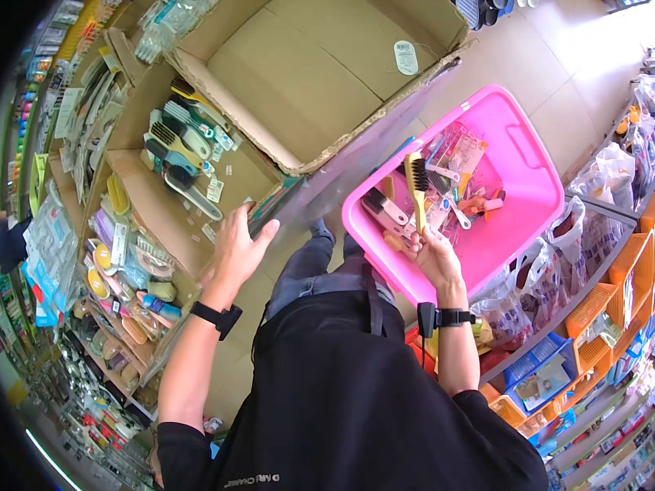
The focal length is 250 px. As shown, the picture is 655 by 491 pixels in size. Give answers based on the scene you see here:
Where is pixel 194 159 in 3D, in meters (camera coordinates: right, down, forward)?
(-0.327, -0.203, 0.525)

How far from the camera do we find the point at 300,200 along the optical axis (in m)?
0.545

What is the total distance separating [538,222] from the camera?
0.552 m

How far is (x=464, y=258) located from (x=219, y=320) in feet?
2.231

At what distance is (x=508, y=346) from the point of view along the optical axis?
1.060m

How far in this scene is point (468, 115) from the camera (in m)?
0.619

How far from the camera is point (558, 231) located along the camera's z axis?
82.8 cm

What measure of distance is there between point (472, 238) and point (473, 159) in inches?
9.93

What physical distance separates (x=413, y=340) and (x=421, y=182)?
3.131 feet

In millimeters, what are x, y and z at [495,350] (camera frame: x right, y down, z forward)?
(913, 599, 1081)

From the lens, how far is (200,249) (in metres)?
0.542

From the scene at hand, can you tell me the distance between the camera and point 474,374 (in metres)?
0.353

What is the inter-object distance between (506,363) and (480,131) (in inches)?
31.65

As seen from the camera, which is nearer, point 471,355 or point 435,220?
point 471,355

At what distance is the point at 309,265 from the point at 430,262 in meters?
0.396

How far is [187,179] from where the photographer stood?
520mm

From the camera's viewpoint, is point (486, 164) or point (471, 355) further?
point (486, 164)

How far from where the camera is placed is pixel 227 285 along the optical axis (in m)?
0.367

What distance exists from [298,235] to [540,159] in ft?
3.229

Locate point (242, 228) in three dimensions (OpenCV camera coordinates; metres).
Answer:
(-0.141, -0.028, 0.402)
